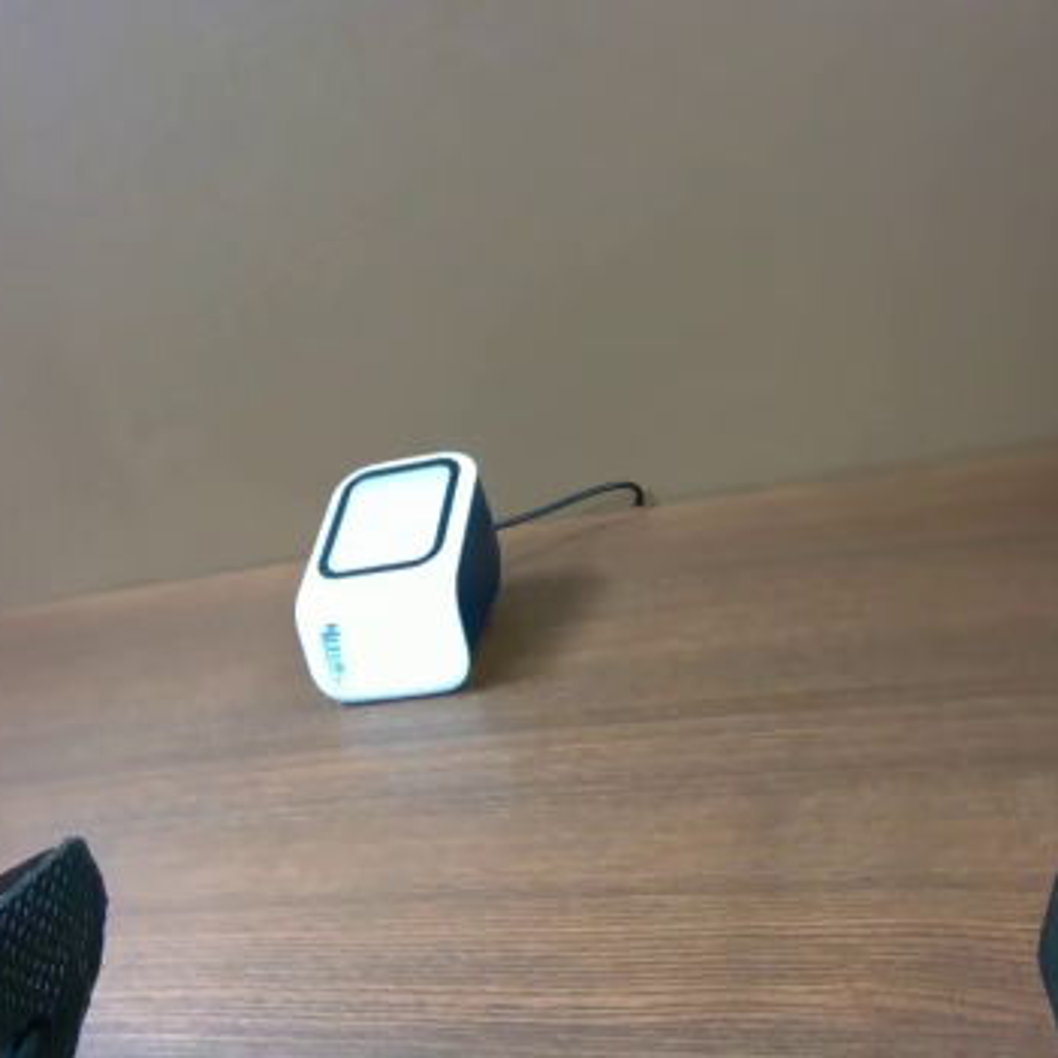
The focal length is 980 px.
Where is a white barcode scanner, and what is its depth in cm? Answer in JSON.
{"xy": [405, 568], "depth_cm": 49.2}
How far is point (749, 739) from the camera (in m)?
0.408
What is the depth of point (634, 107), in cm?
52.8
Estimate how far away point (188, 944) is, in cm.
38.2
